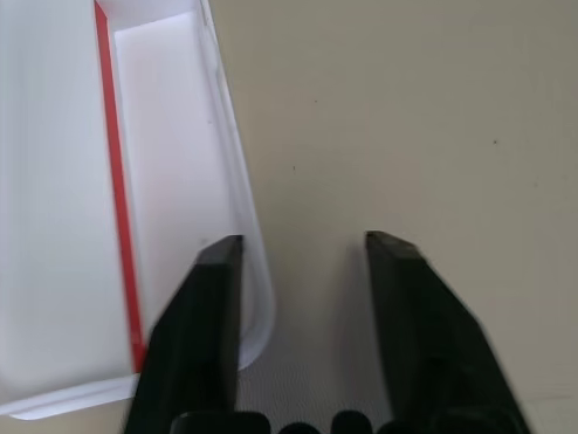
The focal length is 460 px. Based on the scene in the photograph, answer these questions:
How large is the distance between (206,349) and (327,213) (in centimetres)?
7.9

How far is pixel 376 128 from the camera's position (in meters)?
0.158

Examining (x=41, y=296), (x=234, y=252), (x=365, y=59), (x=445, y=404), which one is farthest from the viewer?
(x=365, y=59)

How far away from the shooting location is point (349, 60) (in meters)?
0.169

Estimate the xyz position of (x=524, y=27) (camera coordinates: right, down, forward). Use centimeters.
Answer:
(8.5, -6.9, 17.2)

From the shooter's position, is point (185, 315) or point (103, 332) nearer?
point (185, 315)

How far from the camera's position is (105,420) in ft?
0.433

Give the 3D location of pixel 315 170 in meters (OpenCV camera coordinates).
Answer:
(0.009, -0.015, 0.154)

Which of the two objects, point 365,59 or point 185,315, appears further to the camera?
point 365,59

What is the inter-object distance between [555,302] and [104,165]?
142 mm

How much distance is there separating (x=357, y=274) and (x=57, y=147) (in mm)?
104

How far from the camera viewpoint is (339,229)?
145 mm

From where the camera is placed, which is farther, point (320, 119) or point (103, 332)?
point (320, 119)

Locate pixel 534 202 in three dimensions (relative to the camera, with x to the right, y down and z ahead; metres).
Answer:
(0.076, -0.004, 0.147)

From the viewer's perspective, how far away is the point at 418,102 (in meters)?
0.160

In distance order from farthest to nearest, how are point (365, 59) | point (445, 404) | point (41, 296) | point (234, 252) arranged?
point (365, 59) → point (41, 296) → point (234, 252) → point (445, 404)

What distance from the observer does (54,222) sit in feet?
0.458

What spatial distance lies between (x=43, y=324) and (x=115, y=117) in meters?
0.070

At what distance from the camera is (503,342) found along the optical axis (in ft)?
0.430

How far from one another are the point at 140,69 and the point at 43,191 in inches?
2.20

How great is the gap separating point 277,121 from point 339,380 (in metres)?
0.088

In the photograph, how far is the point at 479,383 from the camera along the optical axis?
0.237 feet

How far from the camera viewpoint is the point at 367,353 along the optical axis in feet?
0.433
